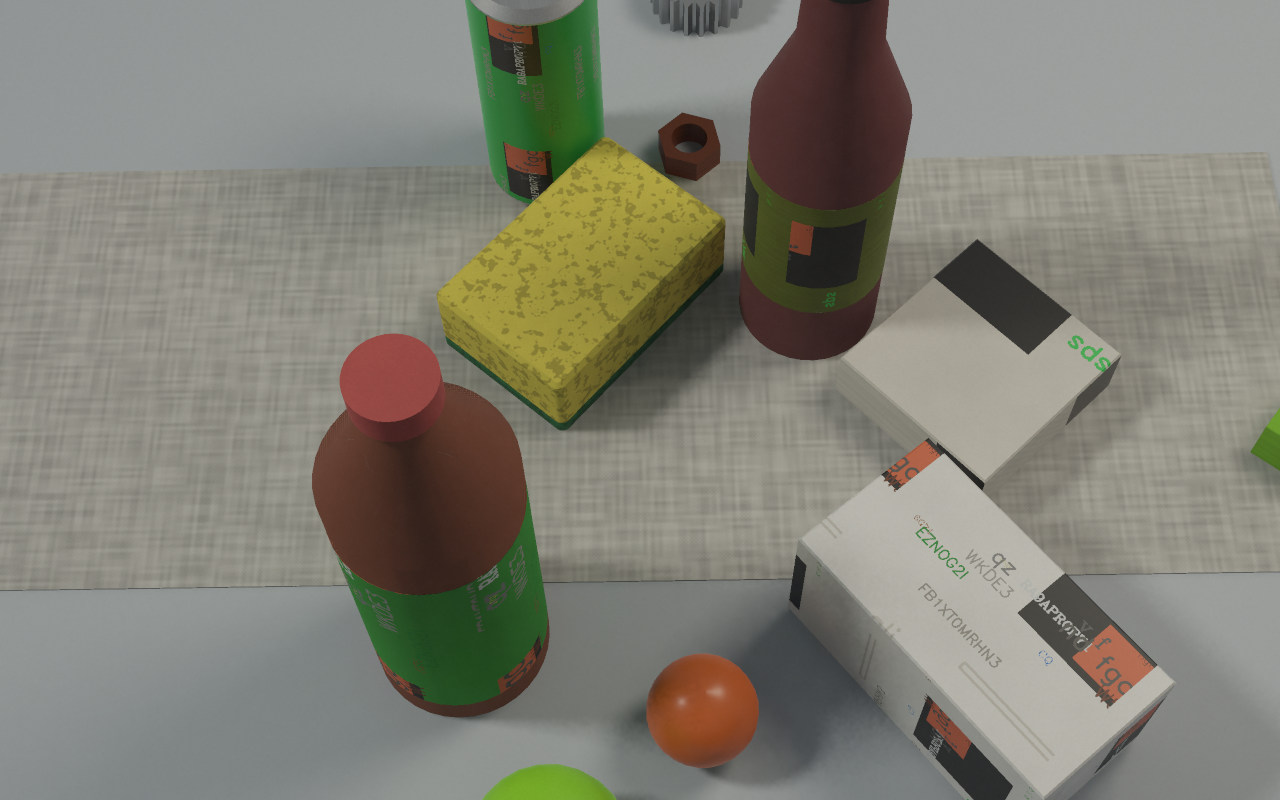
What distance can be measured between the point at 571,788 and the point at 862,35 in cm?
28.2

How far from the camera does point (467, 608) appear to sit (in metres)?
0.615

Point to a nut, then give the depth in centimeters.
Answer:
[685, 133], 83.2 centimeters

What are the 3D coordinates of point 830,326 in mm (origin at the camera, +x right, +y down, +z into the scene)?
(80, -31, 758)

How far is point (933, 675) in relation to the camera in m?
0.642

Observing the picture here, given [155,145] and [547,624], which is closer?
[547,624]

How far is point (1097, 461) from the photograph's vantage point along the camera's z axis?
2.484 ft

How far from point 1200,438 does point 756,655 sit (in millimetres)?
212

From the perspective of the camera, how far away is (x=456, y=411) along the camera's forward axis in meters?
0.565

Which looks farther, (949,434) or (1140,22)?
(1140,22)

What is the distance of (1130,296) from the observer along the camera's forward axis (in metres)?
0.795

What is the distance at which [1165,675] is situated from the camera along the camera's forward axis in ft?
2.102

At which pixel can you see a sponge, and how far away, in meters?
(582, 282), 0.756 meters

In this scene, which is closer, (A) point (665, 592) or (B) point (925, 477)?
(B) point (925, 477)

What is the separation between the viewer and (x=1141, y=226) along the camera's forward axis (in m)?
0.812

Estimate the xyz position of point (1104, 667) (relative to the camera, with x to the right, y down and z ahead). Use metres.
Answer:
(0.165, 0.095, 0.643)

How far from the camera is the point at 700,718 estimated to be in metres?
0.666

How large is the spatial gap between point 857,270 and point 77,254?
0.351 meters

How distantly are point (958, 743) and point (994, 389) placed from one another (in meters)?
0.157
